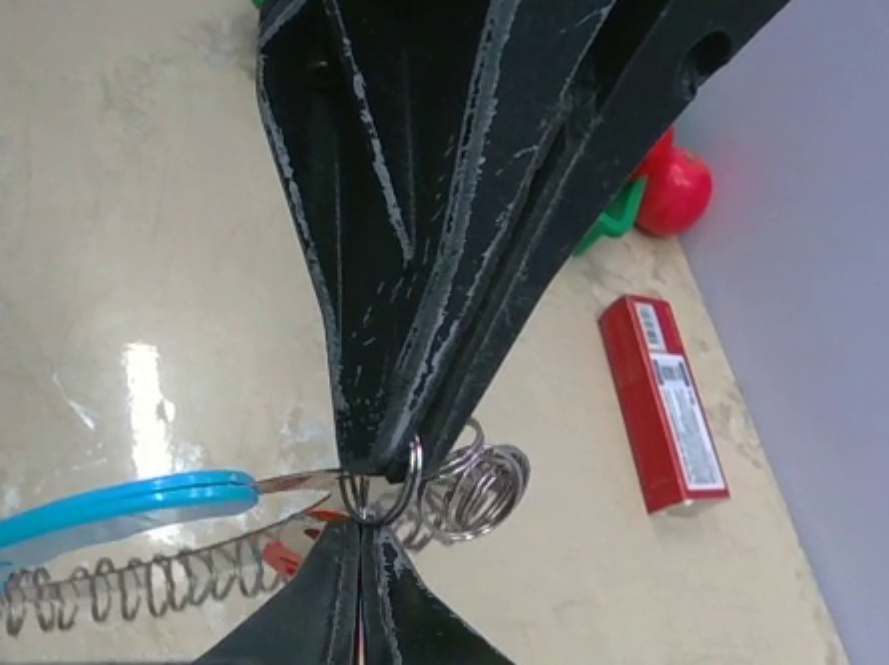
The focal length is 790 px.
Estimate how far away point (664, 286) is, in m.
0.754
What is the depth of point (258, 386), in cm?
55.9
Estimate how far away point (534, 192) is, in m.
0.119
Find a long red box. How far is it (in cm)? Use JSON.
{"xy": [674, 448], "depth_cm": 62.1}
